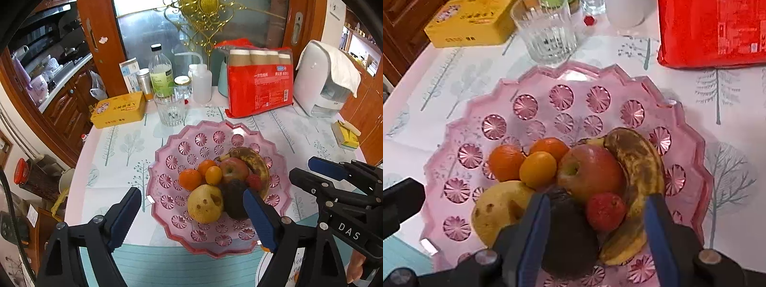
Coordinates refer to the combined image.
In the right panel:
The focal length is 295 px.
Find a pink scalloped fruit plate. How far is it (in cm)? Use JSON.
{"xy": [547, 91], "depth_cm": 33.3}
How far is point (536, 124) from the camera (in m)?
0.34
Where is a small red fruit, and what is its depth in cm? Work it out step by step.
Location: (606, 210)
Edge pixels: (595, 194), (615, 229)
Span in pixels = sqrt((615 - 595)^2 + (229 - 194)^2) = 40 px
Real span: about 3.2 cm
Depth = focal length * real span / span in pixels = 295 * 3.2 / 40 = 23.6 cm
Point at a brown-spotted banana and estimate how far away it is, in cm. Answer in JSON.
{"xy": [638, 163], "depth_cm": 25.4}
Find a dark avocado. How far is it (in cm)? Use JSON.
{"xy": [569, 241], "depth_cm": 21.7}
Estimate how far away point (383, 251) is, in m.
0.29
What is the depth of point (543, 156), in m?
0.27
